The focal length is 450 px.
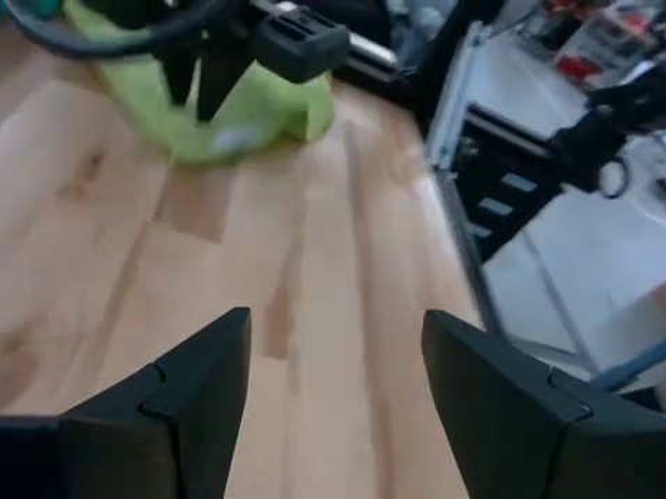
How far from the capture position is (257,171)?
1.046 ft

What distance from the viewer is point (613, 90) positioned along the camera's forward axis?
0.56m

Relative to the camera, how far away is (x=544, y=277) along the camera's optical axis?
2.36m

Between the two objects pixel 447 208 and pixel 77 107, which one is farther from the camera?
pixel 447 208

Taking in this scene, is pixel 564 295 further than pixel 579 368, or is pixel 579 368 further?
pixel 564 295

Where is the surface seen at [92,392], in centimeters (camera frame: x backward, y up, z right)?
(-16.8, -5.6, -9.4)

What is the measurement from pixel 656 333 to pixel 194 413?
300.6cm

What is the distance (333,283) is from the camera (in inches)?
10.83

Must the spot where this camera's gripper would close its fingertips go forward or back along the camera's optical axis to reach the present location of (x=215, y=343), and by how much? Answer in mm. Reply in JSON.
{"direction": "back", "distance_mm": 27}

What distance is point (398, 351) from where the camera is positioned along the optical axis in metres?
0.26

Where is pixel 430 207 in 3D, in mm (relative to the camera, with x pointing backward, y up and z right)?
(-400, 37, 85)

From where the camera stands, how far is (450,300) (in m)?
0.32

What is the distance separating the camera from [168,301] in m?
0.21

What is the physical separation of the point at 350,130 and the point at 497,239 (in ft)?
1.06

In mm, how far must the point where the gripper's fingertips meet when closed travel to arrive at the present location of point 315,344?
131

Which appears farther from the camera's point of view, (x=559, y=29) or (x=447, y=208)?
(x=559, y=29)

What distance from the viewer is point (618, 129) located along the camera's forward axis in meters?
0.57

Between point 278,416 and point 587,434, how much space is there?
6.33 inches

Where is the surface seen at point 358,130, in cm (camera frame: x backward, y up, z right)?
(-44.0, 11.5, 2.4)

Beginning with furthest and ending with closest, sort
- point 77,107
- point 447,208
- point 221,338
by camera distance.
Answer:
point 447,208 > point 77,107 > point 221,338

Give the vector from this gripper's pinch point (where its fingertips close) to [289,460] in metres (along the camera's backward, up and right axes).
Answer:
(-0.078, -0.069, -0.022)

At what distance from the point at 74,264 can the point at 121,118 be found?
130 millimetres

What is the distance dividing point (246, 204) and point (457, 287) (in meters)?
0.16

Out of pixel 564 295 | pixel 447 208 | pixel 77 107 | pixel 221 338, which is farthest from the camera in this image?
pixel 564 295

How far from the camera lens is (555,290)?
2327 mm

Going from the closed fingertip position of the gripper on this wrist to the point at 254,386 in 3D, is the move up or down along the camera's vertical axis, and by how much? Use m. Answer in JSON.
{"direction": "down", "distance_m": 0.042}

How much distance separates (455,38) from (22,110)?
1.348 feet
